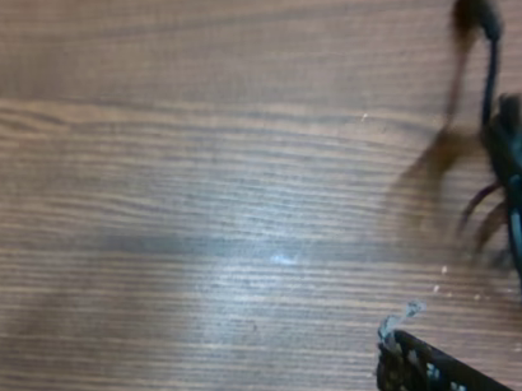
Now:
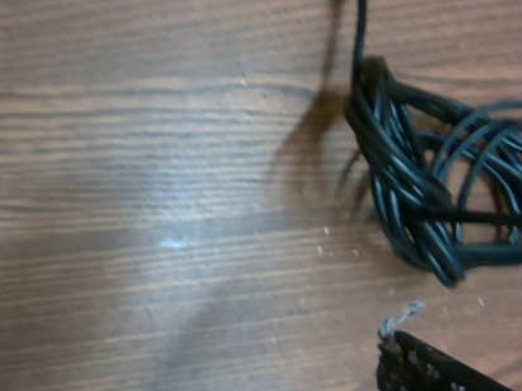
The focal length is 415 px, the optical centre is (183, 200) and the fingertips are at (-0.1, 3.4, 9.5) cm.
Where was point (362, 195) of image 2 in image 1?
[487, 238]
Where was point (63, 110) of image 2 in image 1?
[193, 124]
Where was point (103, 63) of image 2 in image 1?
[234, 86]
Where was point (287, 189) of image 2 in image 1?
[403, 221]
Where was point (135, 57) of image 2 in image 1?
[263, 84]
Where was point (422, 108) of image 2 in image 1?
out of view
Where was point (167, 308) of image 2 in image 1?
[273, 323]
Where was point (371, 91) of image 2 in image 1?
[510, 123]
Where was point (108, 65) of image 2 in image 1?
[238, 89]
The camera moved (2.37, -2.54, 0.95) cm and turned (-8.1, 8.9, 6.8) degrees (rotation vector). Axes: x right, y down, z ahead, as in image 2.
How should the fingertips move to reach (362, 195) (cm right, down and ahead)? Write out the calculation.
In image 1: (487, 238)
Lens distortion: small
With the camera's turn undone = (487, 238) rotated by (8.1, -8.9, -6.8) degrees = (397, 149)
Shift in y = 149 − 195 = -46 px
Pixels from centre = 149 − 200 = -51 px
Depth = (focal length × move down − pixels from centre × move ahead) / shift = (415 × (-2.54) − (-51) × 0.95) / (-46) = (-1054.1 − (-48.45)) / (-46) = -1005.65 / (-46) = 21.9 cm
Right of the camera = (x − centre x) × depth / focal length = (362 − 183) × 21.9 / 415 = 9.4 cm
Down from the camera = (y − centre y) × depth / focal length = (195 − 200) × 21.9 / 415 = -0.3 cm
Offset = (right, down, depth) − fingertips = (9.4, -0.3, 21.9) − (-0.1, 3.4, 9.5) = (9.5, -3.7, 12.4) cm
Between the fingers? no
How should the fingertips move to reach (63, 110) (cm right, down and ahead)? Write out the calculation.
In image 1: (193, 124)
Lens distortion: small
With the camera's turn undone = (193, 124) rotated by (8.1, -8.9, -6.8) degrees = (114, 63)
Shift in x = 114 − 63 = 51 px
Pixels from centre = 114 − 183 = -69 px
Depth = (focal length × move right − pixels from centre × move ahead) / shift = (415 × 2.37 − (-69) × 0.95) / 51 = (983.55 − (-65.55)) / 51 = 1049.1 / 51 = 20.6 cm
Right of the camera = (x − centre x) × depth / focal length = (63 − 183) × 20.6 / 415 = -6.0 cm
Down from the camera = (y − centre y) × depth / focal length = (110 − 200) × 20.6 / 415 = -4.5 cm
Offset = (right, down, depth) − fingertips = (-6.0, -4.5, 20.6) − (-0.1, 3.4, 9.5) = (-5.9, -7.9, 11.1) cm
Between the fingers? no
